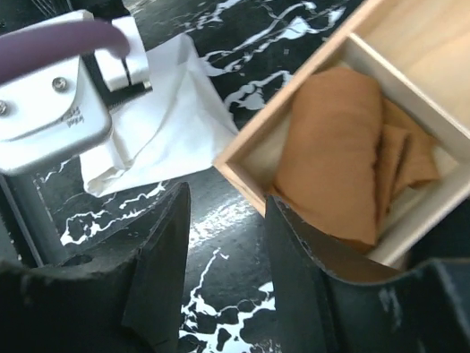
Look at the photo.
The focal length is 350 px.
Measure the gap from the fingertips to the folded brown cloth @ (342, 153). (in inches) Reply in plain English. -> Measured at the fingertips, my distance to the folded brown cloth @ (342, 153) is 3.5 inches.
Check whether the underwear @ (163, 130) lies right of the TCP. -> Nope.
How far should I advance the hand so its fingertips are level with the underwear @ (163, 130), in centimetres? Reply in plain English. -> For the fingertips to be even with the underwear @ (163, 130), the arm must advance 11.1 centimetres.
